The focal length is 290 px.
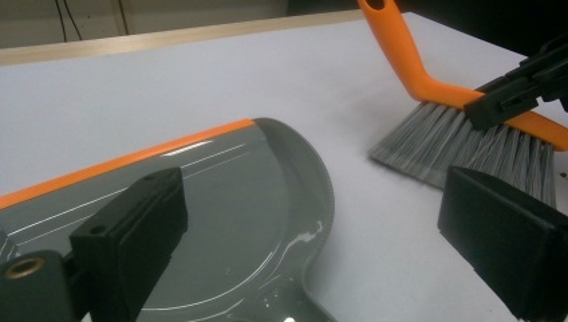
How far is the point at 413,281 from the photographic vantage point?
0.170 meters

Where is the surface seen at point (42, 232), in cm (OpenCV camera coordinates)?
(-13.2, 3.9, 15.8)

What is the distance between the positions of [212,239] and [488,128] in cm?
20.9

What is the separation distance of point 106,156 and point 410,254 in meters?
0.220

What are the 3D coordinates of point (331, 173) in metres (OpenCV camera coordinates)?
(0.037, 0.010, 0.228)

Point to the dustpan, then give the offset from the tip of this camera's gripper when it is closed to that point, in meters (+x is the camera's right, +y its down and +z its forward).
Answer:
(221, 222), offset (-0.049, 0.030, 0.068)

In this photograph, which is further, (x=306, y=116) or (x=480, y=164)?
(x=306, y=116)

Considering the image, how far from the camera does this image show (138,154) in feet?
0.698

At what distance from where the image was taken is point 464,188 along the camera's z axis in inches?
3.20

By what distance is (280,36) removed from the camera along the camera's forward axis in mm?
422

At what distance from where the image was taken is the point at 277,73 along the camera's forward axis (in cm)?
33.9

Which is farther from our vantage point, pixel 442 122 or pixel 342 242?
pixel 442 122

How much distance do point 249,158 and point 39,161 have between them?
14.4 cm

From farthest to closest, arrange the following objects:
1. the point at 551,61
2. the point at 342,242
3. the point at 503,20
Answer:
the point at 503,20 → the point at 551,61 → the point at 342,242

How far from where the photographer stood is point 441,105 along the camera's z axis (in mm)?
233

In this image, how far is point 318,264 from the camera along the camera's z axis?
0.171 meters

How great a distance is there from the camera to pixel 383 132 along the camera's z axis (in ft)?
0.916

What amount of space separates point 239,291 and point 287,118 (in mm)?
166
